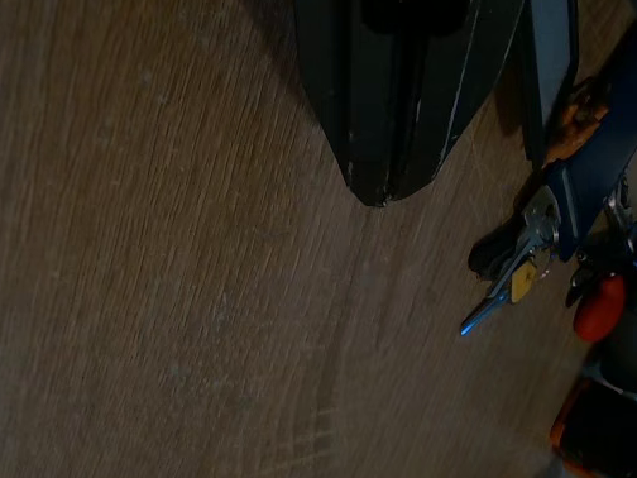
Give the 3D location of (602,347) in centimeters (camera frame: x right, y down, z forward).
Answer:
(21.6, 8.3, 37.0)

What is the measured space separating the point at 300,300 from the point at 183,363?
0.120 feet

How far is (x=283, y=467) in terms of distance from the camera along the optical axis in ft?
0.529

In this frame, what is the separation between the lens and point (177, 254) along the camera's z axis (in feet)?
0.367

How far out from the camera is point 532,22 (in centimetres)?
14.9

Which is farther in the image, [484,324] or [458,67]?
[484,324]

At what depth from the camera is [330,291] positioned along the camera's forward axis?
0.150 meters

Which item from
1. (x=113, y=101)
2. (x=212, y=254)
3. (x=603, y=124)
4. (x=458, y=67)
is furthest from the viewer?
(x=603, y=124)

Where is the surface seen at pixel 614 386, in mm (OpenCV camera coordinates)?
(227, 113, 369)

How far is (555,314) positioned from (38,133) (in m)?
0.282

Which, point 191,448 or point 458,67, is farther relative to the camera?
point 191,448

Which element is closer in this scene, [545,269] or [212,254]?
[212,254]

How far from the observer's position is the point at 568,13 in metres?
0.167

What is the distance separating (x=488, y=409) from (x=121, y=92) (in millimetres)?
247

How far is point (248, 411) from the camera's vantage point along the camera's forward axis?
0.143 metres

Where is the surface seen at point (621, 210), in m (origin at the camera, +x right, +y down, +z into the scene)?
(0.176, -0.017, 0.285)

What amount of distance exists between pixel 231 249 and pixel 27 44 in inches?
2.27

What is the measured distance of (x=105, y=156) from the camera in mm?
95

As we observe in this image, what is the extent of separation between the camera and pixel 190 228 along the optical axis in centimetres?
11.2

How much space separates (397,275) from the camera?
170 millimetres

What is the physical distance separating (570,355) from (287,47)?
310mm

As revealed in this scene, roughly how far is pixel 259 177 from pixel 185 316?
0.122ft

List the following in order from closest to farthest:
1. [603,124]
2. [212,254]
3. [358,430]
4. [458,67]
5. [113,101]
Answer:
[458,67] < [113,101] < [212,254] < [358,430] < [603,124]
